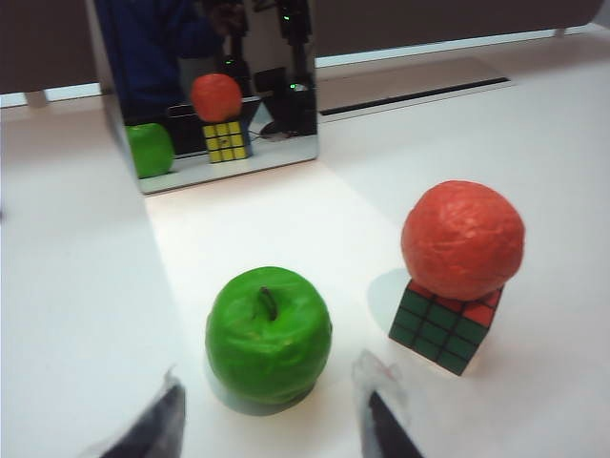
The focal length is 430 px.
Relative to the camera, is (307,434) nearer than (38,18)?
Yes

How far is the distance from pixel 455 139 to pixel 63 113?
0.483 meters

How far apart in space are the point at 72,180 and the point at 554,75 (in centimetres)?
77.7

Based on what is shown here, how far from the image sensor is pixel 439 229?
252 mm

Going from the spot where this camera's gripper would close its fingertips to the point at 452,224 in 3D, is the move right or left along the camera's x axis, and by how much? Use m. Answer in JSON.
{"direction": "right", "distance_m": 0.089}

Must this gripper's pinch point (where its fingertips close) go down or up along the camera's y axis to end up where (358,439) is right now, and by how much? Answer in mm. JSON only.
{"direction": "down", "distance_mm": 93}

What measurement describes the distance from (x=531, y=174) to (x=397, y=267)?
251mm

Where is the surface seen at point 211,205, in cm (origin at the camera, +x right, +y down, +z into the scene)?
(-9.9, -2.4, 42.1)

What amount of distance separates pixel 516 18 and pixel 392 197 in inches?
24.31

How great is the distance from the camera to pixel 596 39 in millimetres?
965

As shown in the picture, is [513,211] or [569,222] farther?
[569,222]

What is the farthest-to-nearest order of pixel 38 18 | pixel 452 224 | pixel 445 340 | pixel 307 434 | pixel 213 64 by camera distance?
pixel 38 18 > pixel 213 64 > pixel 445 340 > pixel 307 434 > pixel 452 224

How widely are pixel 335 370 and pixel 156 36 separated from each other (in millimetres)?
309

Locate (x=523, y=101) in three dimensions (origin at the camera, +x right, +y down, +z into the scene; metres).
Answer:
(0.326, -0.199, 0.674)

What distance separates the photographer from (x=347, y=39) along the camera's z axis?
68.2cm

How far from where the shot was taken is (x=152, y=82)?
382mm

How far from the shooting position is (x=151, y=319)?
12.65 inches

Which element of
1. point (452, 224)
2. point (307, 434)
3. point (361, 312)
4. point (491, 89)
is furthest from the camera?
point (491, 89)

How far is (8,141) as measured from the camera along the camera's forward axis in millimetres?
463

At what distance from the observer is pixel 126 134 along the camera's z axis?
0.389m

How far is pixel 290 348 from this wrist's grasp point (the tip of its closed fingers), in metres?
0.148

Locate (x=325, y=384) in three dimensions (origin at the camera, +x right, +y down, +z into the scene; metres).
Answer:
(0.008, 0.105, 0.297)

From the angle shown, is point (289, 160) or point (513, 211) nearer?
point (513, 211)

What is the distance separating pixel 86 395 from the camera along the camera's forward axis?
0.276 metres

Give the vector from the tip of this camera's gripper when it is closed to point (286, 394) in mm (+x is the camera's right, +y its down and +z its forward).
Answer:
(-6, 58, 159)

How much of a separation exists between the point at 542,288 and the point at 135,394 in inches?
13.30

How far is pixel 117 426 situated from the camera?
264 millimetres
